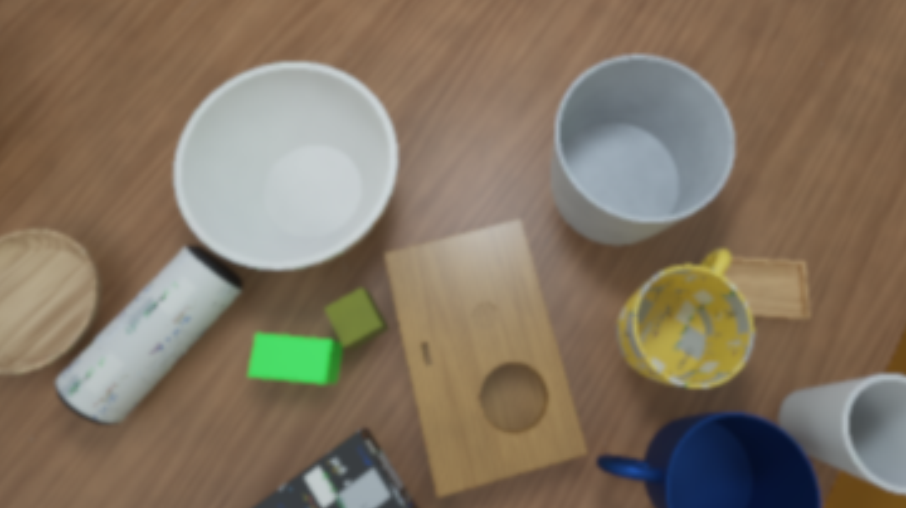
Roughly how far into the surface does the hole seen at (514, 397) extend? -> 1.1 inches
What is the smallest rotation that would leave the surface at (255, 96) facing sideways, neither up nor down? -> 18 deg
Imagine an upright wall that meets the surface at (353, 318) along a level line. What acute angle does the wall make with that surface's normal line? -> 0 deg
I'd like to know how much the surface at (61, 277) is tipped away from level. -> 0 deg
